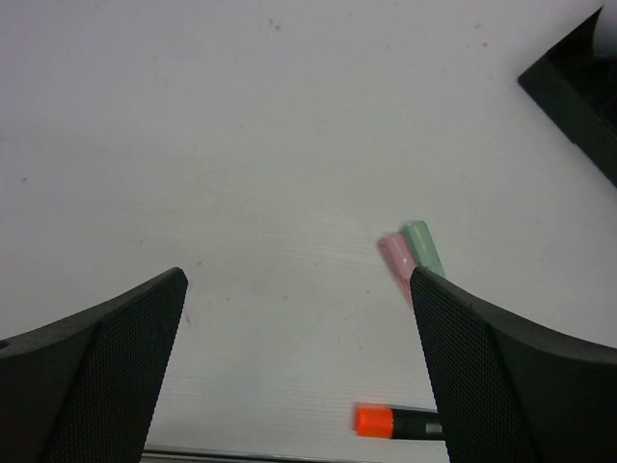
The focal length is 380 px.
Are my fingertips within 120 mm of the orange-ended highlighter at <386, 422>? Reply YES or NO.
NO.
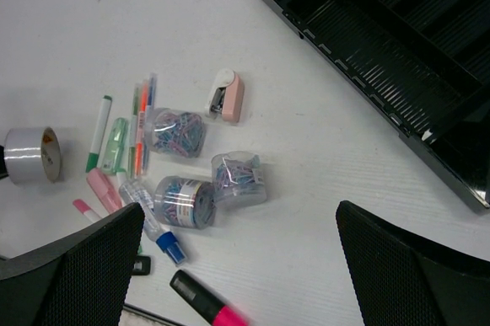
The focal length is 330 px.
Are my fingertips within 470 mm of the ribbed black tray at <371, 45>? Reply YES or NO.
YES.
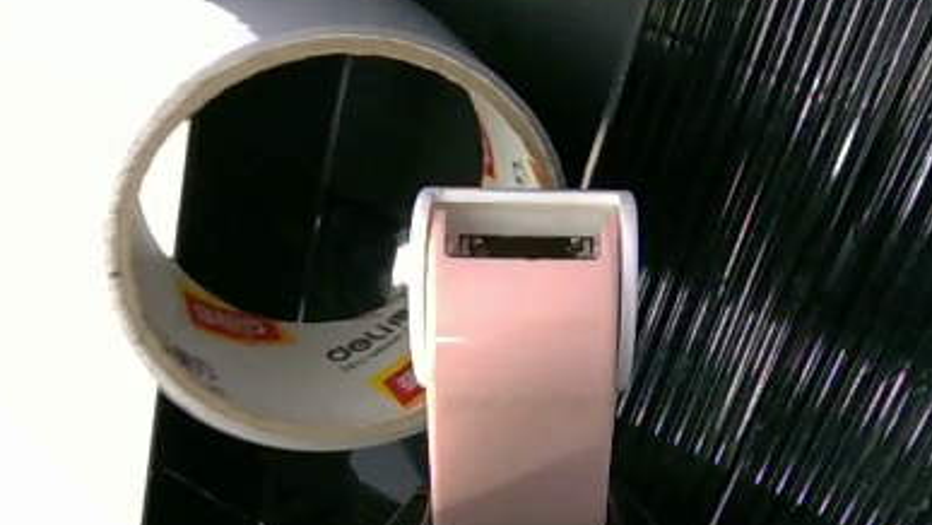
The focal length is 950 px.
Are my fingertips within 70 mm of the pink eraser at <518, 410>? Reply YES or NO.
YES.
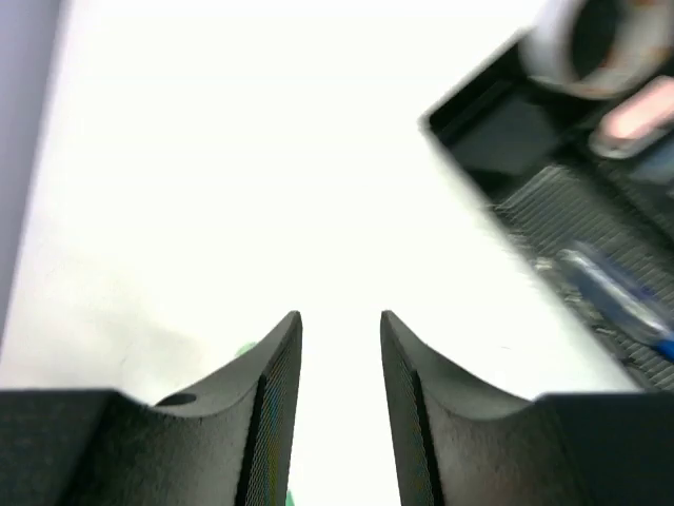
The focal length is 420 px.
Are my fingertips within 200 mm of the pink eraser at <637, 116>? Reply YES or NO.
NO.
